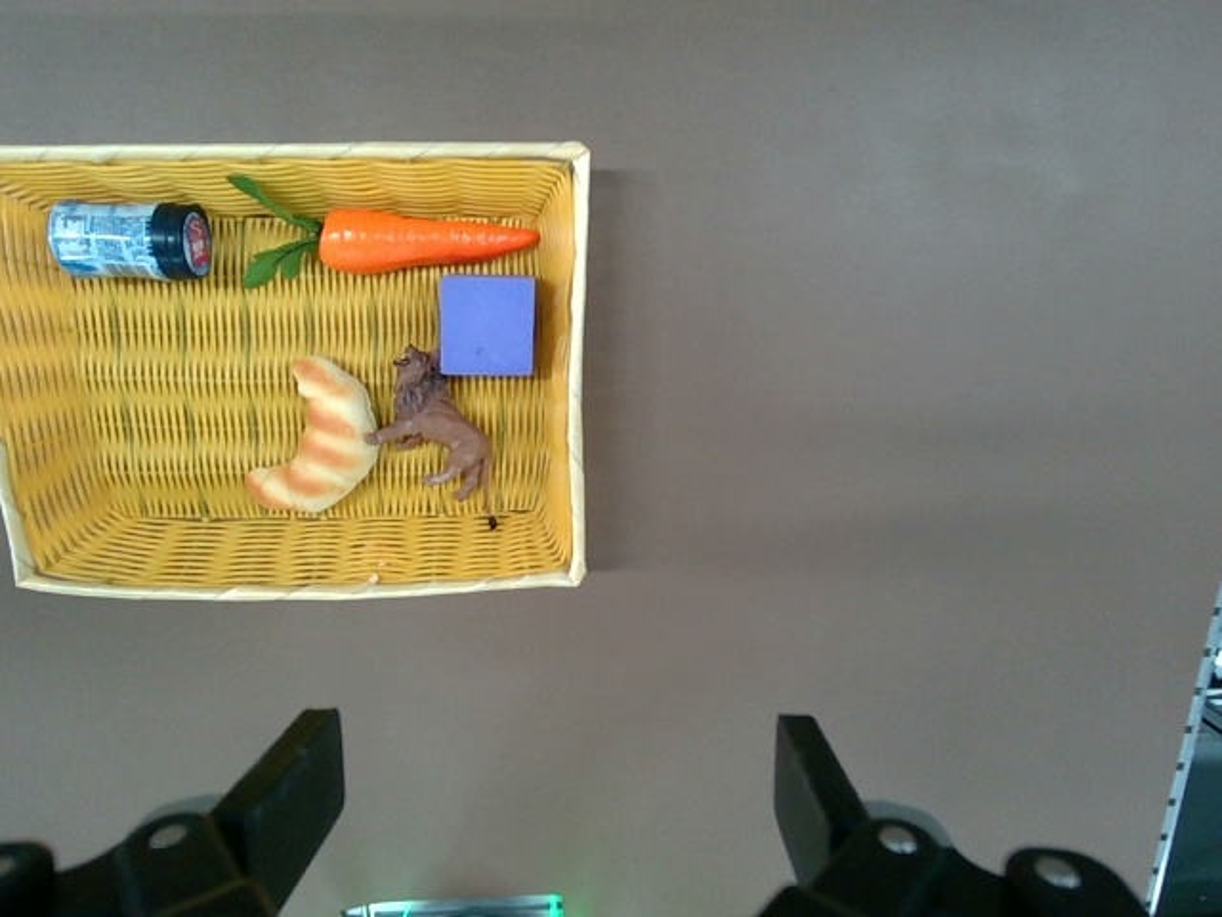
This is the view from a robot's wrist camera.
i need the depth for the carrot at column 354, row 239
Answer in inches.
Approximately 18.9 in
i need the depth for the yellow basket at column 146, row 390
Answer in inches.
Approximately 20.8 in
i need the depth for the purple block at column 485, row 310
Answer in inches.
Approximately 18.6 in
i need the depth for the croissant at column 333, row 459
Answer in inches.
Approximately 20.2 in
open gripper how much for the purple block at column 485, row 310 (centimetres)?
Approximately 5.9 cm
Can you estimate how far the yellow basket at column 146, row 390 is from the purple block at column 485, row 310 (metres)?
Approximately 0.266 m
